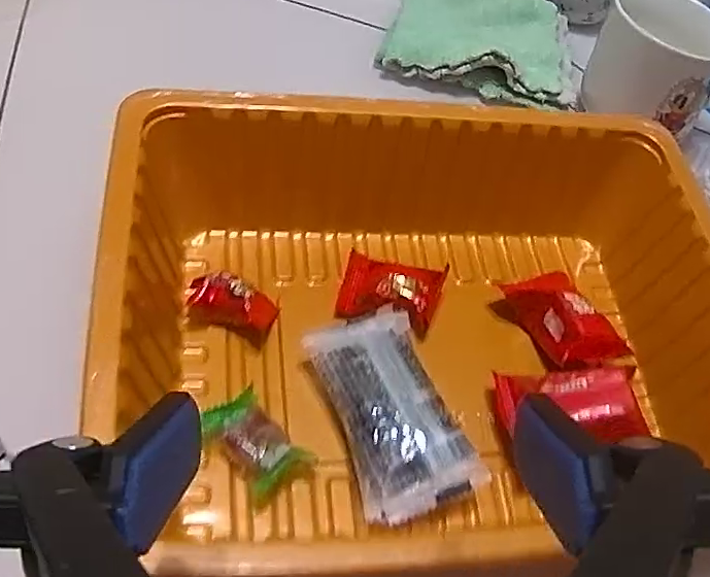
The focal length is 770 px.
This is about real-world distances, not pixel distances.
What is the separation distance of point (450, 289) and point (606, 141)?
0.356ft

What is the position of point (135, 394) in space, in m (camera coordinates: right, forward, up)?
(-0.075, 0.254, -0.037)

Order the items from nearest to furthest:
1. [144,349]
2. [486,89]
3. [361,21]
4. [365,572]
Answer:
[365,572] → [144,349] → [486,89] → [361,21]

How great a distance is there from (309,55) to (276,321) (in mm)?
209

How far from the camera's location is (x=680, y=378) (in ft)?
1.086

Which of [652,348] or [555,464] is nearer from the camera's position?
[555,464]

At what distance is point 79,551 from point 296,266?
293mm

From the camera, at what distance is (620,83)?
431mm

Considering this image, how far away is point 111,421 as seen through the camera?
0.230 meters

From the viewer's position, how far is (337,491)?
0.296 meters

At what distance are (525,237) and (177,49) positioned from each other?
24.2 centimetres

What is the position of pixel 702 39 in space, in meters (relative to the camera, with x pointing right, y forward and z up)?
(0.222, 0.436, 0.155)

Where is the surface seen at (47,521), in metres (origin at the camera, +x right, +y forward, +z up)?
(-0.035, 0.080, -0.027)

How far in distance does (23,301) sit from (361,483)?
0.171 m

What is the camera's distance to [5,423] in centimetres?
29.1

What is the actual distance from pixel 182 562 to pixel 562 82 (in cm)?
38.0

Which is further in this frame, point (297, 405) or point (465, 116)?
point (465, 116)

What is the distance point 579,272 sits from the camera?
0.389 m

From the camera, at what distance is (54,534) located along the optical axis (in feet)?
0.253

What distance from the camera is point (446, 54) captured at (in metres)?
0.458

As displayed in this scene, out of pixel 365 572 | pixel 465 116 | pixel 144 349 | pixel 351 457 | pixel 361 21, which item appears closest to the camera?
pixel 365 572

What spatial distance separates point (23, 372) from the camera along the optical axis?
306 millimetres
